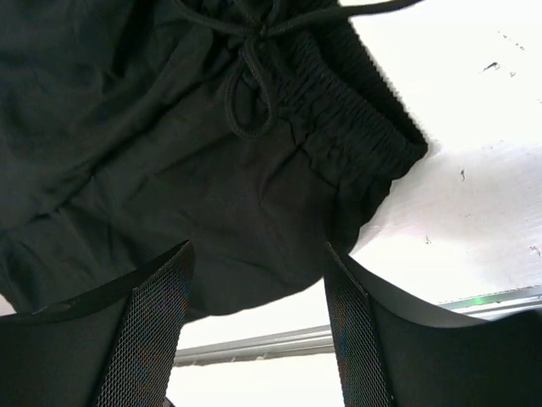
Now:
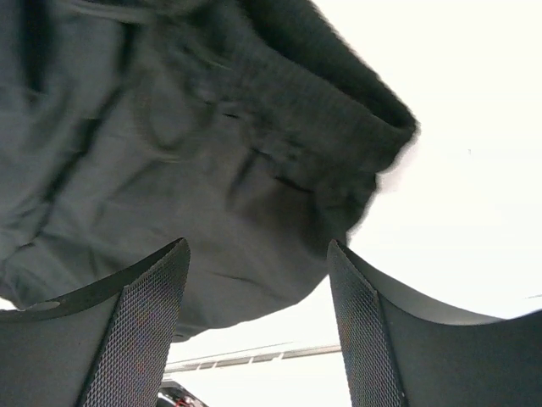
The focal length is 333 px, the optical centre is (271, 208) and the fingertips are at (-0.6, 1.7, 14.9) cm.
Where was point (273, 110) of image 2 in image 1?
[320, 117]
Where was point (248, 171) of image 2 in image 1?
[287, 164]
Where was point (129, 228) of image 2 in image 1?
[158, 207]
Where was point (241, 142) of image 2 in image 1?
[290, 140]
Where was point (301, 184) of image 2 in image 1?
[331, 180]
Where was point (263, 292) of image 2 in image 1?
[272, 278]
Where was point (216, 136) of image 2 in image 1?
[265, 134]
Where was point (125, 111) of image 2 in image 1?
[197, 101]
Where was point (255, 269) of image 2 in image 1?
[268, 254]
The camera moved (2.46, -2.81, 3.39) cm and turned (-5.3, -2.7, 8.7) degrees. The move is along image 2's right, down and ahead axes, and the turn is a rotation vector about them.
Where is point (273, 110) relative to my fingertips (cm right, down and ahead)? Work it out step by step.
In image 1: (320, 117)
Lens distortion: small
Corrected for the turn = (320, 117) rotated by (5.3, 2.7, -8.7) degrees = (321, 74)
Disparity in x = 321 − 273 = 48 px
Pixels from centre = 321 − 271 = 50 px
Depth = (focal length × move right − pixels from centre × move ahead) ÷ disparity = (333 × 2.46 − 50 × 3.39) ÷ 48 = (819.18 − 169.5) ÷ 48 = 649.68 ÷ 48 = 13.5 cm
Right of the camera = (x − centre x) × depth ÷ focal length = (273 − 271) × 13.5 ÷ 333 = 0.1 cm
Down from the camera = (y − centre y) × depth ÷ focal length = (110 − 208) × 13.5 ÷ 333 = -4.0 cm
Offset = (right, down, depth) − fingertips = (0.1, -4.0, 13.5) − (-0.6, 1.7, 14.9) = (0.7, -5.7, -1.4) cm
Is that point where the fingertips would close? no
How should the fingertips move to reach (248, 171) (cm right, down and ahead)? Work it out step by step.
In image 1: (287, 164)
Lens distortion: small
Corrected for the turn = (287, 164) rotated by (5.3, 2.7, -8.7) degrees = (294, 129)
Disparity in x = 294 − 248 = 46 px
Pixels from centre = 294 − 271 = 23 px
Depth = (focal length × move right − pixels from centre × move ahead) ÷ disparity = (333 × 2.46 − 23 × 3.39) ÷ 46 = (819.18 − 77.97) ÷ 46 = 741.21 ÷ 46 = 16.1 cm
Right of the camera = (x − centre x) × depth ÷ focal length = (248 − 271) × 16.1 ÷ 333 = -1.1 cm
Down from the camera = (y − centre y) × depth ÷ focal length = (171 − 208) × 16.1 ÷ 333 = -1.8 cm
Offset = (right, down, depth) − fingertips = (-1.1, -1.8, 16.1) − (-0.6, 1.7, 14.9) = (-0.5, -3.5, 1.2) cm
Is that point where the fingertips would close? no
